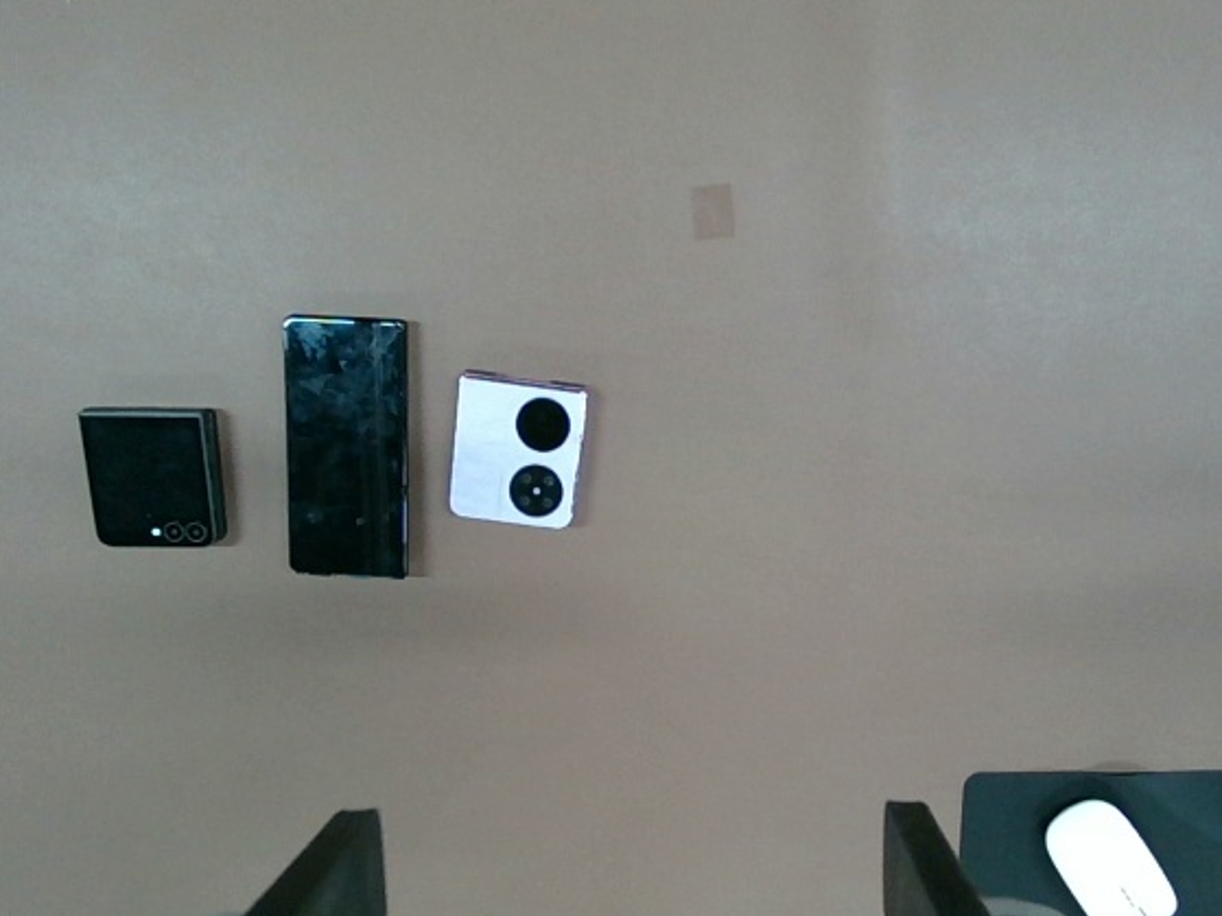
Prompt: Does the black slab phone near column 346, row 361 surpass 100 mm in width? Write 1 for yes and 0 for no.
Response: 0

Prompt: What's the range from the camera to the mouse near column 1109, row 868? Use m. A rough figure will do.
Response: ~0.55 m

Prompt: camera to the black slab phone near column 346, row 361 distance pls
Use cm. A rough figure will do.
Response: ~49 cm

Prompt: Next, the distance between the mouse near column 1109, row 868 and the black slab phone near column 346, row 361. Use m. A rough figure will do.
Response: ~0.58 m

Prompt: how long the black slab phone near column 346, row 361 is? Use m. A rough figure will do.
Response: ~0.15 m

